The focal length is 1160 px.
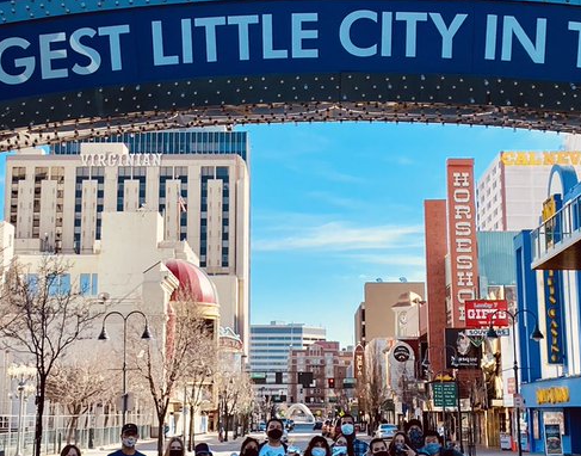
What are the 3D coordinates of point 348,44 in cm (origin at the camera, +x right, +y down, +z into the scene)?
(70, -220, 1381)

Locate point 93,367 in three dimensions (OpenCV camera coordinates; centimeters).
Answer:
(-1198, 844, 7250)

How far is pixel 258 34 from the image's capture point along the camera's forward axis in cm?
1391

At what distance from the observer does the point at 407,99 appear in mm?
14450

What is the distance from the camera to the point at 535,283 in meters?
59.0

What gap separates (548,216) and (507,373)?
30.1 metres

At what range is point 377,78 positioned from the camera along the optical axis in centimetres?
1398

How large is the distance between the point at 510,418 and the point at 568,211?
36022mm

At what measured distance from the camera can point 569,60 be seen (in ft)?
44.6

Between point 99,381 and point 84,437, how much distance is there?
1117cm

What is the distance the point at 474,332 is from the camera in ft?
248

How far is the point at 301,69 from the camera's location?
13.9m

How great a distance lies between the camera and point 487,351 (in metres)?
77.5

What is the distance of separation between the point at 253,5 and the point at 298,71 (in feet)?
3.16

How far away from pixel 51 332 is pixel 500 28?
6160 centimetres

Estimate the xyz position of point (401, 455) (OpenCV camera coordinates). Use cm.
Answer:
(179, 364, 1885)

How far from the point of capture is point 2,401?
7670 centimetres
